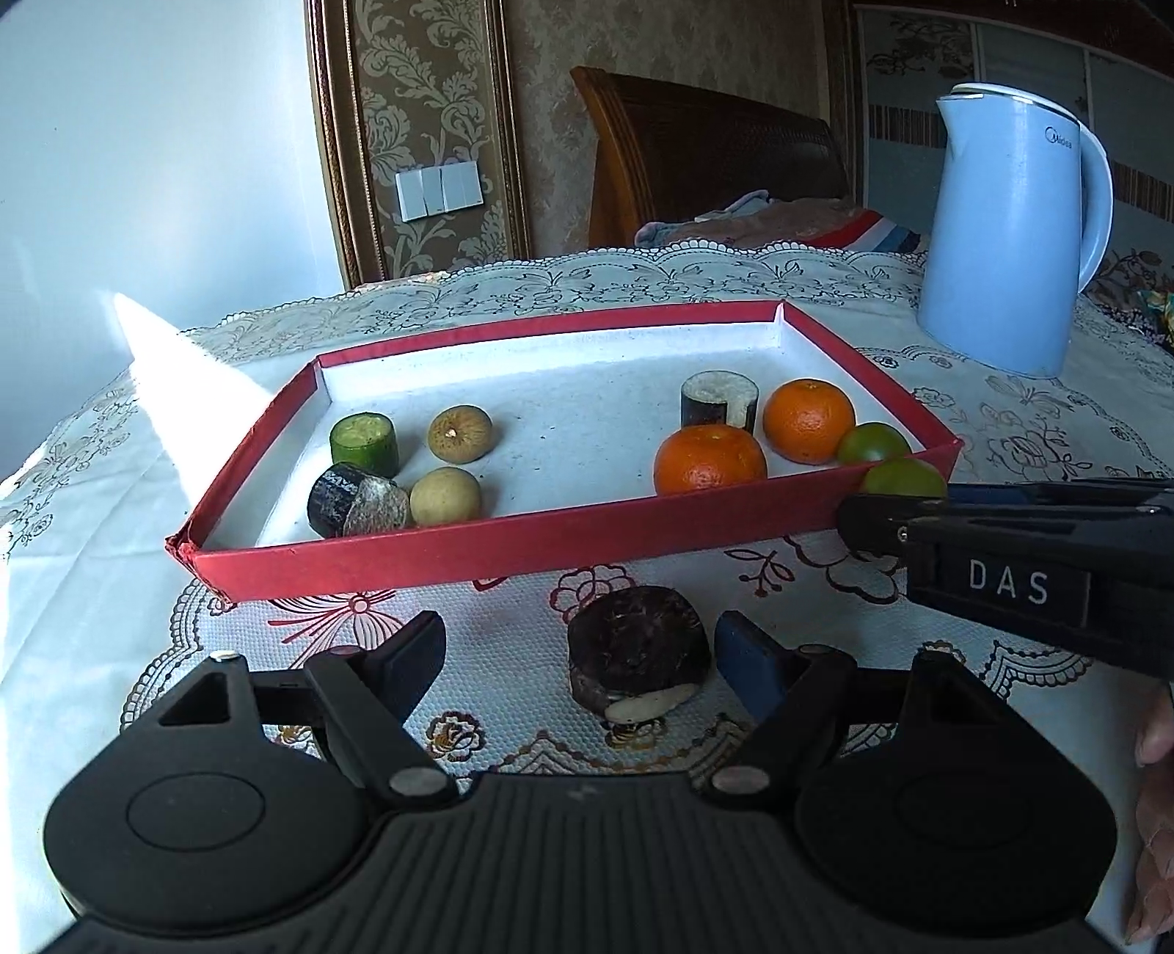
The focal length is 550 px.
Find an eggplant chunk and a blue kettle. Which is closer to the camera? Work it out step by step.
Eggplant chunk: at (717, 401), depth ≈ 22.0 cm
Blue kettle: at (1017, 243), depth ≈ 28.2 cm
Compare the depths: 22.0 < 28.2
Closer to the camera: eggplant chunk
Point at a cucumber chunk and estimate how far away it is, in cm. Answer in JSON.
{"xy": [364, 442], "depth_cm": 23.5}
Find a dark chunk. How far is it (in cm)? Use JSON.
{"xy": [358, 501], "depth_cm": 18.8}
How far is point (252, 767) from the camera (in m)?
0.055
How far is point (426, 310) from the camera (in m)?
0.493
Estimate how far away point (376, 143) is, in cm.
72.2
